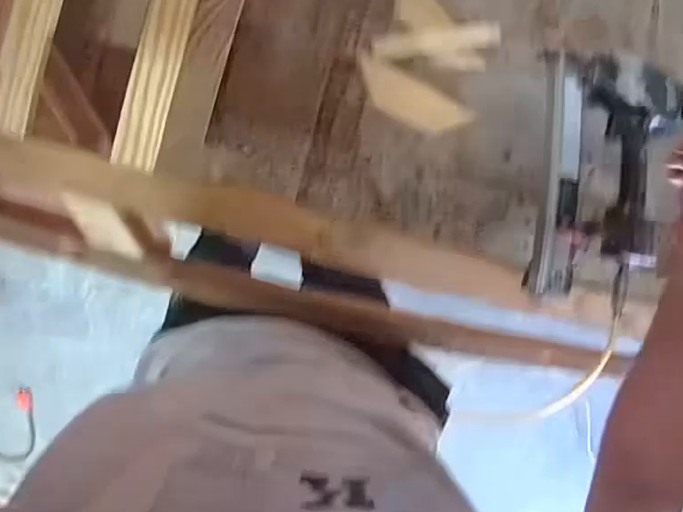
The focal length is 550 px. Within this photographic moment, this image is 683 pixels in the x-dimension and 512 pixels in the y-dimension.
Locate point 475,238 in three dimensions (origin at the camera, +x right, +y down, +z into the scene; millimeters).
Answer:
(161, -19, 647)

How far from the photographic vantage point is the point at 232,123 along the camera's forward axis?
55.7 cm

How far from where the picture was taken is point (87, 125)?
1.663 feet

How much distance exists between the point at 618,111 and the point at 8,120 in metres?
0.642

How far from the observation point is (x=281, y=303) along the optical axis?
22.36 inches

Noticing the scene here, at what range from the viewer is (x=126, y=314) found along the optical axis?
56.81 inches

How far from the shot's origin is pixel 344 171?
596 mm

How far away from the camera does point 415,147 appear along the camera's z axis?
1.975 feet

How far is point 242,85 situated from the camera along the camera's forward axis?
548 mm

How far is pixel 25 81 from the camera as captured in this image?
16.13 inches

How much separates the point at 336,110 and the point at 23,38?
326 millimetres

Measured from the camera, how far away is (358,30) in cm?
55.0

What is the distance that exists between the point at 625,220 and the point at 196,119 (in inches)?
18.26

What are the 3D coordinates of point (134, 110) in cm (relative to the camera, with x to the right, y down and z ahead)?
(-17.8, -12.5, 44.1)

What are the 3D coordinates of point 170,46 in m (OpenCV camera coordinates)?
(-0.143, -0.178, 0.428)
